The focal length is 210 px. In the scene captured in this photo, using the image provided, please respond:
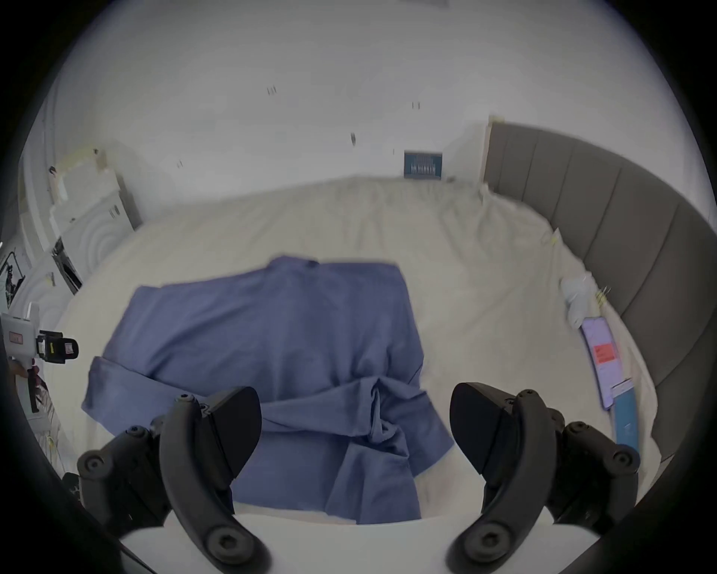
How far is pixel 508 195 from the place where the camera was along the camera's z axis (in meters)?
0.58

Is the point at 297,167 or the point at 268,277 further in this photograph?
the point at 297,167

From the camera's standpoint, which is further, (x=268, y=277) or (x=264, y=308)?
(x=268, y=277)

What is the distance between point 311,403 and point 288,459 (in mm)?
66

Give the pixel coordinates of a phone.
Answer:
(599,362)

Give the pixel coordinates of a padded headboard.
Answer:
(605, 218)

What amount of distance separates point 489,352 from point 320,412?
0.21 meters

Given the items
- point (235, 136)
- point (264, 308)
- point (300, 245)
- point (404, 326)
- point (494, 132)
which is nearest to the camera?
point (404, 326)

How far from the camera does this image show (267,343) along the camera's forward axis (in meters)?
0.26

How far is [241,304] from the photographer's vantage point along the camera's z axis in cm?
31.0

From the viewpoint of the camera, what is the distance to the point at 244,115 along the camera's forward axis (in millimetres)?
661

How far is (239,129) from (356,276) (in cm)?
98.4

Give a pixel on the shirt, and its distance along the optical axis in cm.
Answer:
[381,411], 19.0 cm

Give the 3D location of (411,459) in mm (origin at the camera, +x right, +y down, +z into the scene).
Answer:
(50, 163, 155)

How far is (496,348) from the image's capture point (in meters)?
0.23

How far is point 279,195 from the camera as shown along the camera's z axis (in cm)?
73.6

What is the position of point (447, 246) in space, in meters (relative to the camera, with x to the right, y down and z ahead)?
(0.176, -0.082, 0.393)

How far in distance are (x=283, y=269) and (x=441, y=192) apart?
58.8 cm

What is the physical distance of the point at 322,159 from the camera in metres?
0.83

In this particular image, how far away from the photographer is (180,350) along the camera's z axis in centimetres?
24.9
